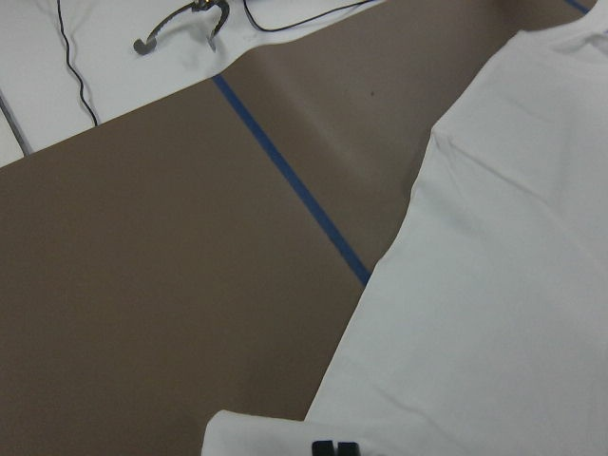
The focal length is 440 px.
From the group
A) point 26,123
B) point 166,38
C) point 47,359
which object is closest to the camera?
point 47,359

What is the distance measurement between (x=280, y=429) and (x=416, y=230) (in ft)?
0.666

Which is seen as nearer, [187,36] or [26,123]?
[26,123]

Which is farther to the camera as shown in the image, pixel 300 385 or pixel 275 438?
pixel 300 385

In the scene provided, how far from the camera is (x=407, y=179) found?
388 millimetres

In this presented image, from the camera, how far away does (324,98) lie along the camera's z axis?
44.4 cm

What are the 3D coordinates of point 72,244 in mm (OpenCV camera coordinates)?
(-193, 12, 368)

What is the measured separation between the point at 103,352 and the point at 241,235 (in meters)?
0.135

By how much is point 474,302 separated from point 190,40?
1.873 ft

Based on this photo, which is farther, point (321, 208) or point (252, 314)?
point (321, 208)

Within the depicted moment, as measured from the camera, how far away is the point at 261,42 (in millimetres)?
663

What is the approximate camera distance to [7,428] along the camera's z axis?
29.6cm

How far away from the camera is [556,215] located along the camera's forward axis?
14.07 inches

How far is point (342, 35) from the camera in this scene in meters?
0.493

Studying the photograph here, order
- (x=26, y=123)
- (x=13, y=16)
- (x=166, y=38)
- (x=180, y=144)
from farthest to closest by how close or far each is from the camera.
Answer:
(x=13, y=16) → (x=166, y=38) → (x=26, y=123) → (x=180, y=144)

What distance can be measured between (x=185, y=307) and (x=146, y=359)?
45mm

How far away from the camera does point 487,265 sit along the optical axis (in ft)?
1.112

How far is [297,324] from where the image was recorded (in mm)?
324

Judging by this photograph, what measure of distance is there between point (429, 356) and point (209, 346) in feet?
0.512

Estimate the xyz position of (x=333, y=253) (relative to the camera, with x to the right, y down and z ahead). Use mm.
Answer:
(24, 18, 353)

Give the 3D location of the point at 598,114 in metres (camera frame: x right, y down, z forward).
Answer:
(0.278, -0.110, 0.416)

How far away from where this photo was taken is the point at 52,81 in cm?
63.8

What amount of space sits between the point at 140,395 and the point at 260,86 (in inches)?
12.21
